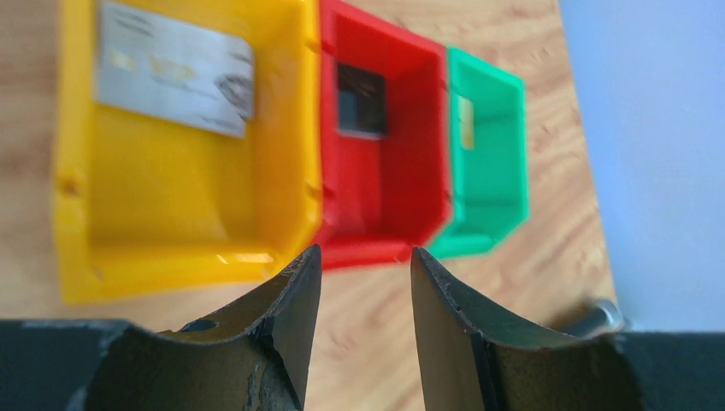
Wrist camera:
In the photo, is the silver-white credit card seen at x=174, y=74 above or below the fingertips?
The silver-white credit card seen at x=174, y=74 appears above the fingertips in the photo.
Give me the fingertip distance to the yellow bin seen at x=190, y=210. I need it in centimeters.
The yellow bin seen at x=190, y=210 is 15.3 centimeters away.
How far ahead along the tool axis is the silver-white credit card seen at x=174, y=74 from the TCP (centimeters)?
That'd be 13.0 centimeters.
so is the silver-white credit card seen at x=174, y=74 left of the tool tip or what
Yes.
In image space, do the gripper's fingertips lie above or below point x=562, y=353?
In the image, the gripper's fingertips are above point x=562, y=353.
